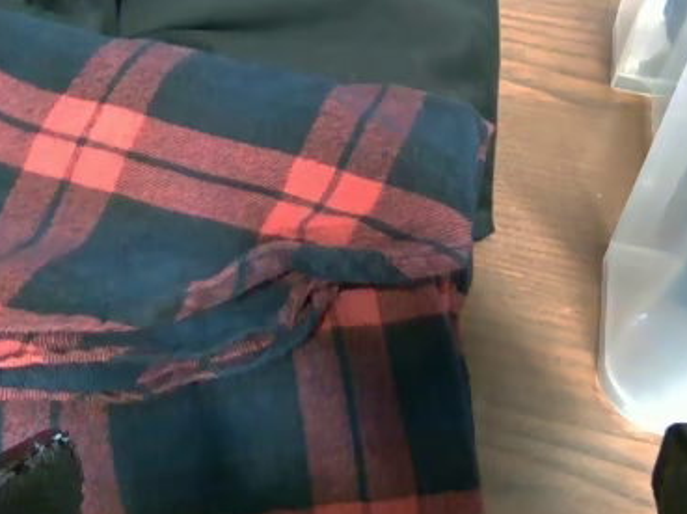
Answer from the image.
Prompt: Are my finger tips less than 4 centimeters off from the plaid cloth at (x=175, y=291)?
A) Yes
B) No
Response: B

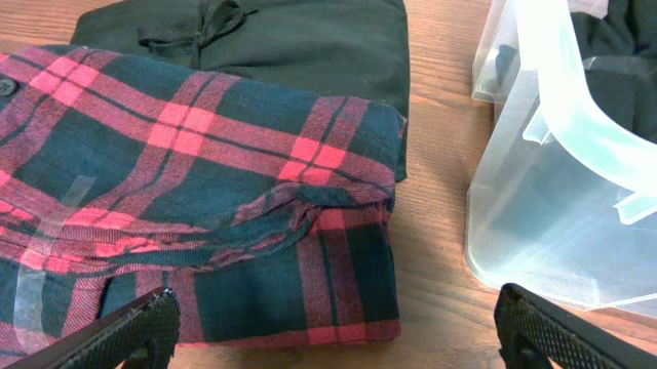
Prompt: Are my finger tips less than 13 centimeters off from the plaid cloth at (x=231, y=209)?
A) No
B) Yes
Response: B

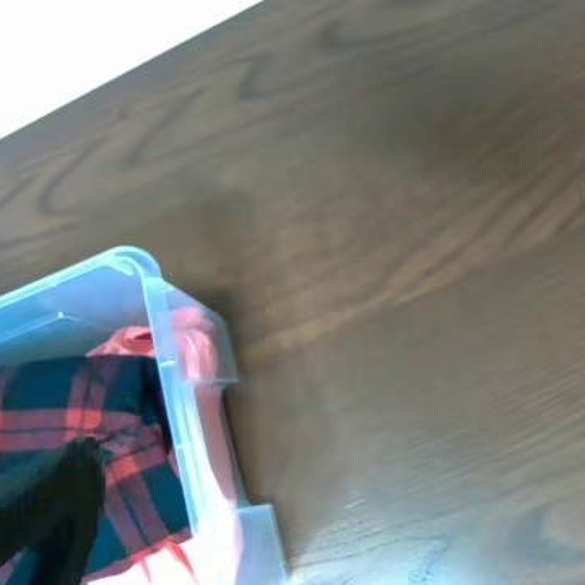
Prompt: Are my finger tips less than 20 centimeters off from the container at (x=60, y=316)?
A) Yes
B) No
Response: B

